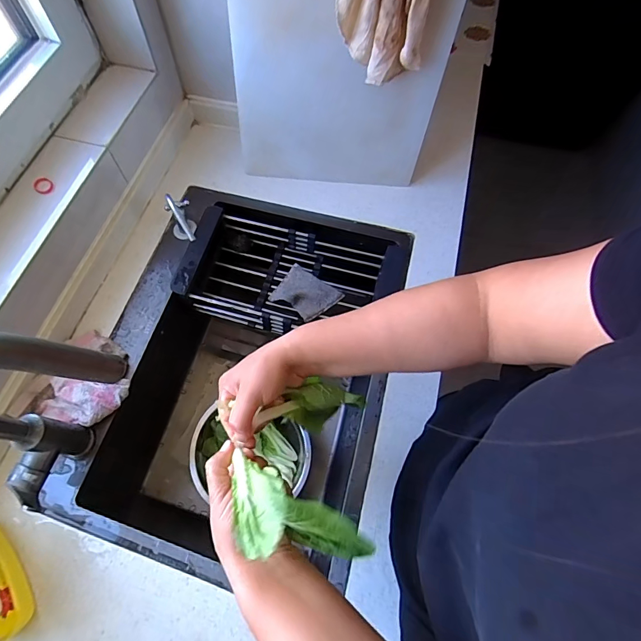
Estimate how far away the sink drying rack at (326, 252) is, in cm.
71.8
